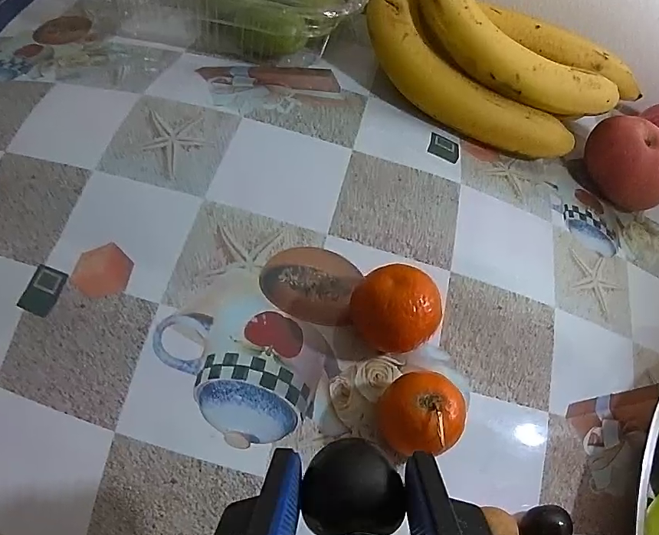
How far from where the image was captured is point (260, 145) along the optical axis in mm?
262

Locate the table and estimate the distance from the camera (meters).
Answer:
(262, 167), 0.255 meters

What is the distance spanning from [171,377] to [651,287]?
1.025ft

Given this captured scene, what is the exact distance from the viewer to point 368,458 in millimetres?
112

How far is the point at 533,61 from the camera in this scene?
265 millimetres

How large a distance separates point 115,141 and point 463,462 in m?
0.25

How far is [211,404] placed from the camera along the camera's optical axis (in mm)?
191

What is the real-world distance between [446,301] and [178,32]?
27.3 cm

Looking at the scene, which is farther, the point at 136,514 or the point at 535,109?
the point at 535,109

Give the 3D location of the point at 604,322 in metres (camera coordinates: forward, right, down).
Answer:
(0.253, 0.168, 0.029)

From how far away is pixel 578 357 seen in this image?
237mm

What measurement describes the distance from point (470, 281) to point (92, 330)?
0.19m

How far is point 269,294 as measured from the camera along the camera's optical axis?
22.1 cm

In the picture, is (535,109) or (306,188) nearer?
(306,188)

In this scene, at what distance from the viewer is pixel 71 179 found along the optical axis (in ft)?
0.75

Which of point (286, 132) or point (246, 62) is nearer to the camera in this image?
point (286, 132)

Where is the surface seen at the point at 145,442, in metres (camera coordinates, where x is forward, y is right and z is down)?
(0.177, -0.078, 0.071)

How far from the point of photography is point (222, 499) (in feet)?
0.56
